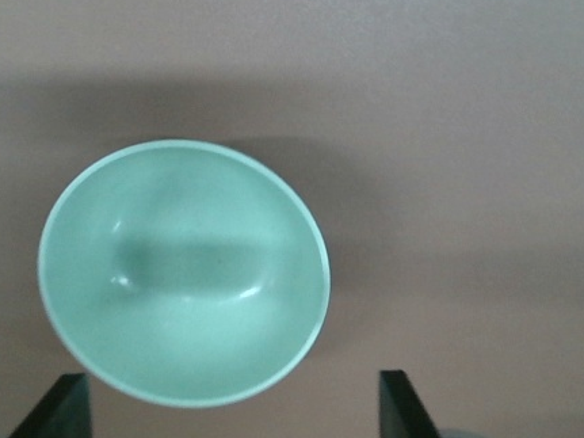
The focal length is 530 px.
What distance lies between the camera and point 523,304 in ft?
1.006

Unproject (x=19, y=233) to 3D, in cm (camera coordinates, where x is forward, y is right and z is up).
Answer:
(28.8, -15.3, -0.8)

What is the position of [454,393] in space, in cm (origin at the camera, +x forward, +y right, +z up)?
(32.7, 9.8, -10.6)

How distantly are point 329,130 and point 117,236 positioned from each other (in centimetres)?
12.7

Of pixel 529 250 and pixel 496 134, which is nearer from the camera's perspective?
pixel 496 134

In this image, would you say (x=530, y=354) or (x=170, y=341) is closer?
(x=170, y=341)

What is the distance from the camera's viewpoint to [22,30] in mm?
250

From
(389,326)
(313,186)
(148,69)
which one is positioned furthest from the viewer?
(389,326)

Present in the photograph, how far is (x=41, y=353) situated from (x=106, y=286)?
7.5cm

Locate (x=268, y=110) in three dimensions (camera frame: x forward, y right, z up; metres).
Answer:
(0.267, -0.012, 0.056)

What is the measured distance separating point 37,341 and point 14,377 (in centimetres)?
3.2

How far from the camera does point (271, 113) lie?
0.876 ft

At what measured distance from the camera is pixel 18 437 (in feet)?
0.382

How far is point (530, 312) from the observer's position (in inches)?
12.14

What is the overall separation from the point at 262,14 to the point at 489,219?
0.162 m

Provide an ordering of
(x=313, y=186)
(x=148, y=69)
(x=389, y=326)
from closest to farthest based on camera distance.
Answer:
(x=148, y=69)
(x=313, y=186)
(x=389, y=326)

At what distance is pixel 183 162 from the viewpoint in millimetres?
264

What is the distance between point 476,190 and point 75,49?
220 mm

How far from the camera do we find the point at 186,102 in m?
0.264

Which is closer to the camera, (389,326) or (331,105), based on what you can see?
(331,105)

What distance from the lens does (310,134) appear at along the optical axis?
0.271 m

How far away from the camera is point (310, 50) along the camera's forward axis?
25.7 centimetres

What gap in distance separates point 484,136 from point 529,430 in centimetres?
19.2
